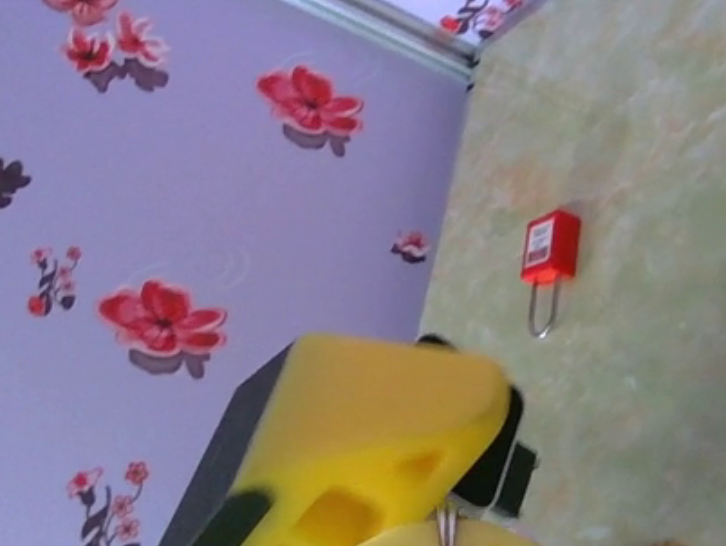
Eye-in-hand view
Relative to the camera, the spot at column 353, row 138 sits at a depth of seven hundred eighty-four millimetres.
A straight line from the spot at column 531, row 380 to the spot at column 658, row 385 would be one hundred twenty millimetres long.
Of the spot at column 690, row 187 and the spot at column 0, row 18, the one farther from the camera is the spot at column 0, row 18.
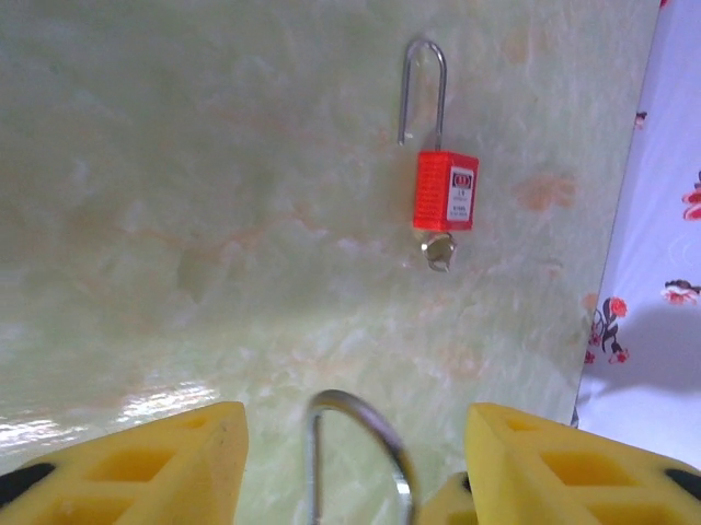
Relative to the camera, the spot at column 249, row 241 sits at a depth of one hundred seventy-seven millimetres.
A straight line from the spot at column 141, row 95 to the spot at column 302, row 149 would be sixty-nine millimetres long.
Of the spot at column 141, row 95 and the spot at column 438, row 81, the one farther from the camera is the spot at column 438, row 81.
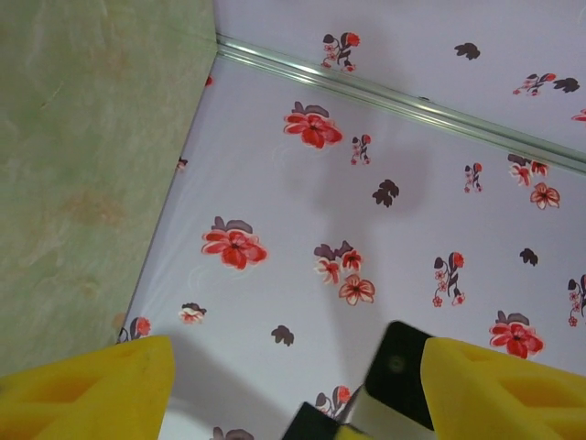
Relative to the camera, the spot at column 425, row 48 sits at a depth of five hundred eighty-nine millimetres.
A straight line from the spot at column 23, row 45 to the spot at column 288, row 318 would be five hundred forty-six millimetres long.
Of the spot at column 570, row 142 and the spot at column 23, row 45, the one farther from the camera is the spot at column 570, row 142.
